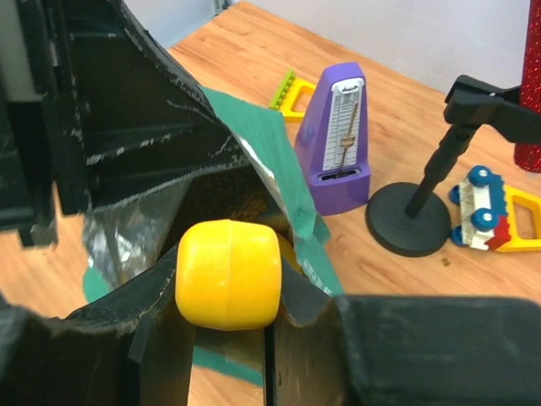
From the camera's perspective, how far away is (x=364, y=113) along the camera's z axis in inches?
16.31

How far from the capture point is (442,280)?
468 mm

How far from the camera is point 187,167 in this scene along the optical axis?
0.15m

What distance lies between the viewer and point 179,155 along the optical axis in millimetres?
145

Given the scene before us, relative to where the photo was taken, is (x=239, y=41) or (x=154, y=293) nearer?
(x=154, y=293)

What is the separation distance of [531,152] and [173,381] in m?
0.36

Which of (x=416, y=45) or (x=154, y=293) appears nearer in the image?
(x=154, y=293)

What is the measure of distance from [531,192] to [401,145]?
0.18 metres

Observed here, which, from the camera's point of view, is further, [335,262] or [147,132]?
[335,262]

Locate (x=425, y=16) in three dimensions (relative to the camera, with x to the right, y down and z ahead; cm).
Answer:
(23.6, -28.5, 56.8)

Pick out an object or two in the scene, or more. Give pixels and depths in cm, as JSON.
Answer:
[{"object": "yellow scoop", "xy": [228, 275], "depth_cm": 7.8}]

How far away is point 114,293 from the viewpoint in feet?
0.28

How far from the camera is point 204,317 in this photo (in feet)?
0.26

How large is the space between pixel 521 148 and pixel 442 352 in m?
0.38

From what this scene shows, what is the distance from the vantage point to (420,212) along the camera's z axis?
0.50 meters

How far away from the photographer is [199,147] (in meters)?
0.15

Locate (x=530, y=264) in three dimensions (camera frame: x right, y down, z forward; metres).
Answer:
(0.324, 0.077, 0.476)

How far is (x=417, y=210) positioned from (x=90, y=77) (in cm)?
44.4
